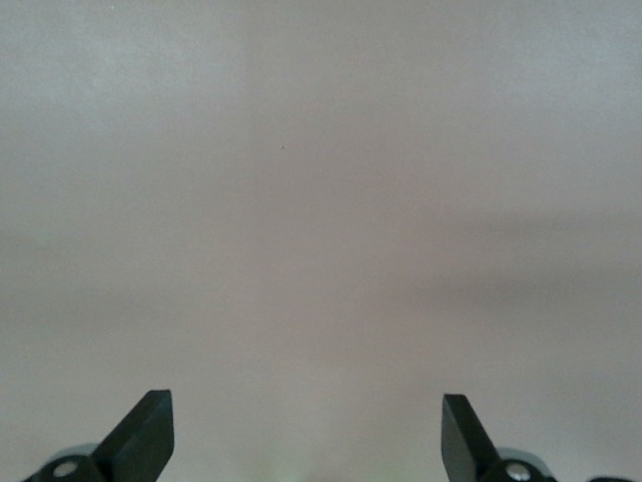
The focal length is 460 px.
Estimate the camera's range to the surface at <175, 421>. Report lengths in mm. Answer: Somewhere near 663mm.
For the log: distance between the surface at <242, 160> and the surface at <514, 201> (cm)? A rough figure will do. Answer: Just about 35cm.
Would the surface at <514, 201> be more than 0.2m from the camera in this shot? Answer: Yes.
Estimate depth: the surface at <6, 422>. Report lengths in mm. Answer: That's 670mm.
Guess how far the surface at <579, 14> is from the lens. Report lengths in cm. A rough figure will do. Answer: It's 51cm away.
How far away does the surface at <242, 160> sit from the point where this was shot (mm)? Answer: That's 567mm.
